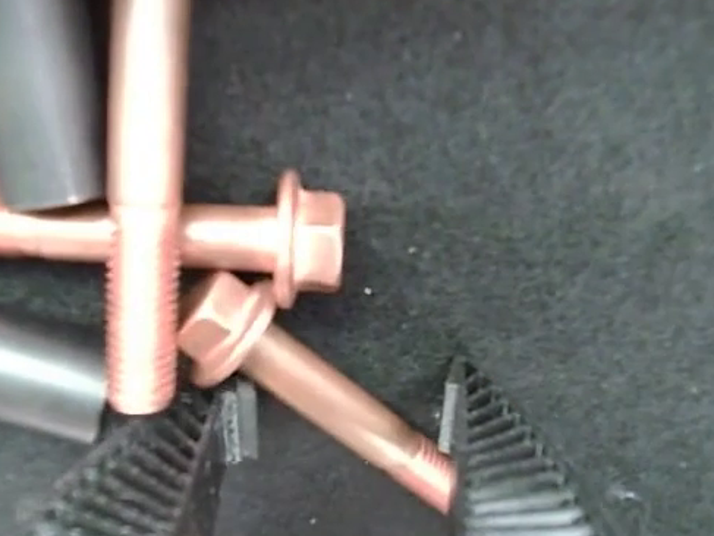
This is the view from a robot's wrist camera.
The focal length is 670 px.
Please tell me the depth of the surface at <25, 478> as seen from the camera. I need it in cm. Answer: The distance from the camera to the surface at <25, 478> is 13.4 centimetres.
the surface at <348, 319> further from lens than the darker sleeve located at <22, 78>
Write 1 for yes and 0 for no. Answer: 1
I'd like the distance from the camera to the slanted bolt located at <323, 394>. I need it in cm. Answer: Along the camera's viewing axis, the slanted bolt located at <323, 394> is 12.4 centimetres out.
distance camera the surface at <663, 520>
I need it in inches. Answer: The surface at <663, 520> sits 6.0 inches from the camera.
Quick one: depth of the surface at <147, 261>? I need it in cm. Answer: In this image, the depth of the surface at <147, 261> is roughly 10.4 centimetres.
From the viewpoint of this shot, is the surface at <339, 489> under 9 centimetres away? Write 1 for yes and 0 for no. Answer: 0
